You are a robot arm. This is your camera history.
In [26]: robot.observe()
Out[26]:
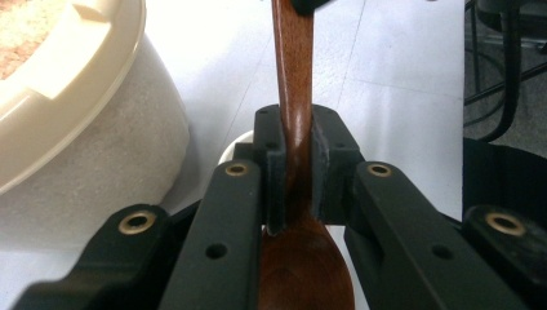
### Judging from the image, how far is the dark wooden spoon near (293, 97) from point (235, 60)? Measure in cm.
about 22.7 centimeters

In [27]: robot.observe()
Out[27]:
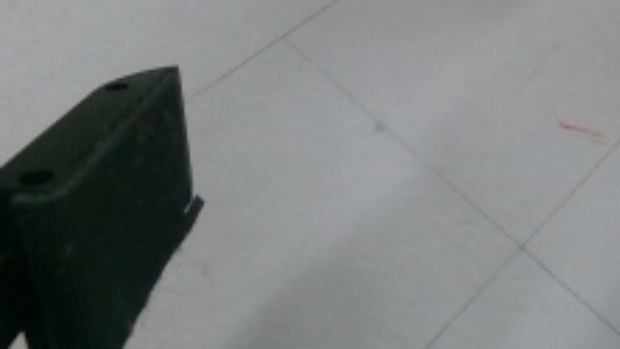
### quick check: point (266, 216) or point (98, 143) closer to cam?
point (98, 143)

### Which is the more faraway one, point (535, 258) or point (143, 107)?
point (535, 258)

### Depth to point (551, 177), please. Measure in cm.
about 15.7 centimeters

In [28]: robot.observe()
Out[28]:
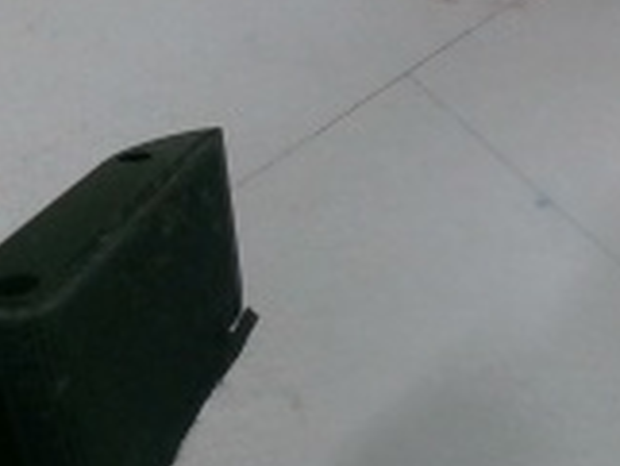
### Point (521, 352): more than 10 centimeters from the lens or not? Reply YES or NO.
YES

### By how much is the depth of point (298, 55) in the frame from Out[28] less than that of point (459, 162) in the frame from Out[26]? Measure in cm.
4.0 centimeters

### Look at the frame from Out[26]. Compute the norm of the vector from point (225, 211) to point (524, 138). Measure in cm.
about 117.9 centimeters

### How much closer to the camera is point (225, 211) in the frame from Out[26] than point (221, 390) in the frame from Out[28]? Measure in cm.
8.2 centimeters

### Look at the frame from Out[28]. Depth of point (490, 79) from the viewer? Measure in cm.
about 17.4 centimeters

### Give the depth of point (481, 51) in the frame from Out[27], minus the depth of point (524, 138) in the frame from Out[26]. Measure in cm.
-72.2 centimeters

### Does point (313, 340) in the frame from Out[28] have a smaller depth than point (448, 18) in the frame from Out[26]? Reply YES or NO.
YES

